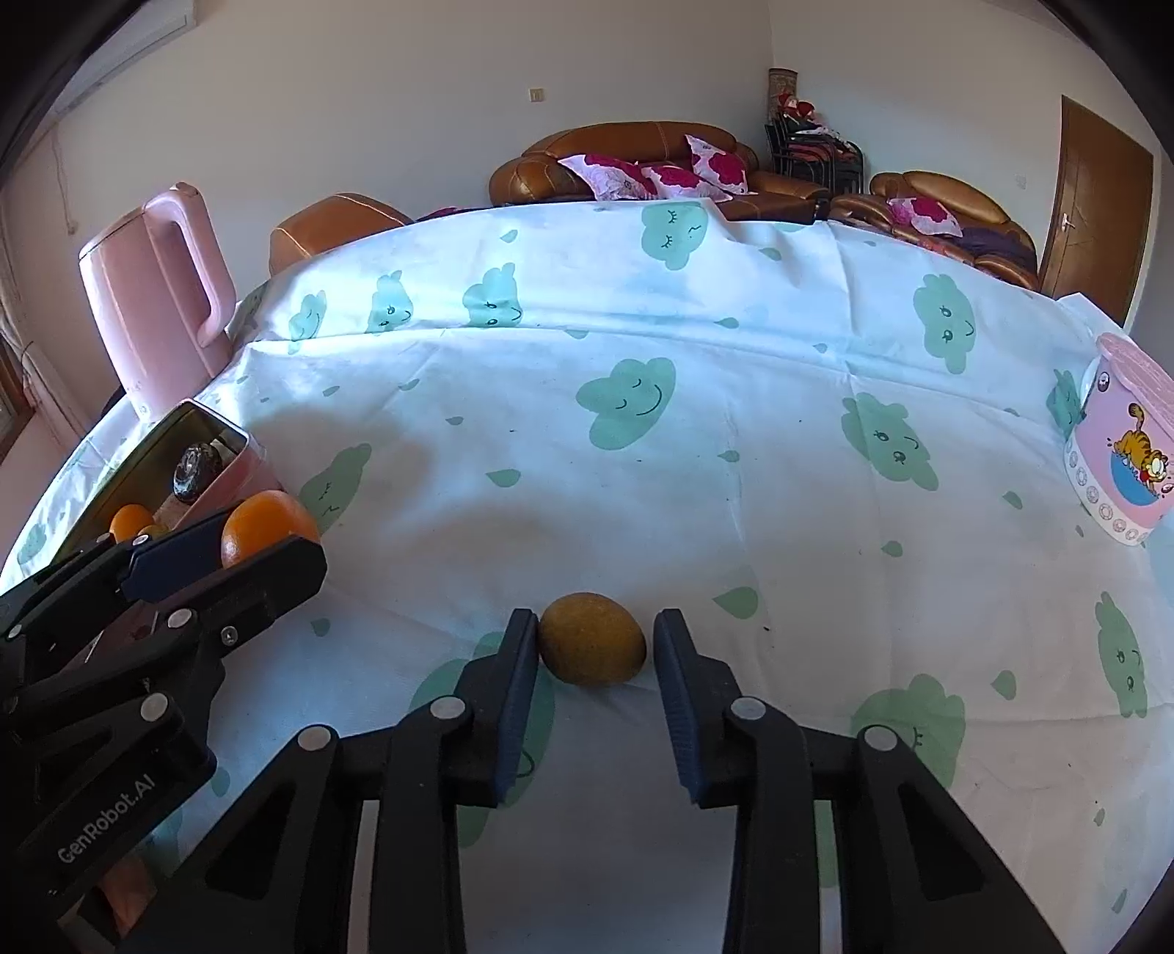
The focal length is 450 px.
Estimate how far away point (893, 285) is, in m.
0.197
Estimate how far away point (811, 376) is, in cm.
20.8
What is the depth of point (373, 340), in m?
0.284
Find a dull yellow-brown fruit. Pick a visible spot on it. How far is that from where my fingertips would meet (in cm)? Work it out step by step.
Where the fingertips would meet: at (596, 629), depth ~ 12.9 cm
Dull yellow-brown fruit: at (588, 641), depth ~ 11.0 cm
Ahead = object depth - fingertip depth = 11.0 - 12.9 = -1.9 cm
Right of the fingertips ~ -0.2 cm
Down from the fingertips ~ -0.2 cm
Total distance = sqrt(ahead**2 + right**2 + down**2) = sqrt((-1.9)**2 + (-0.2)**2 + (-0.2)**2) = 1.9 cm
